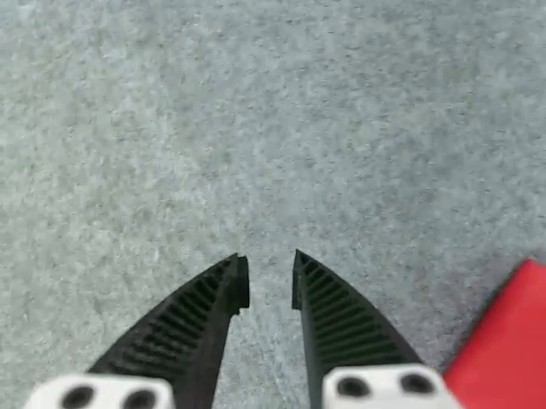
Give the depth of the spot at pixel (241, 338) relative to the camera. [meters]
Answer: ~0.285 m
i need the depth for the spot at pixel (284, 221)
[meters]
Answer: ~0.277 m
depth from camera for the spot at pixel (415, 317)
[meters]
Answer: ~0.276 m
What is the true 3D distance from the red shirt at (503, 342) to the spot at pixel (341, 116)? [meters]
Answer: ~0.188 m
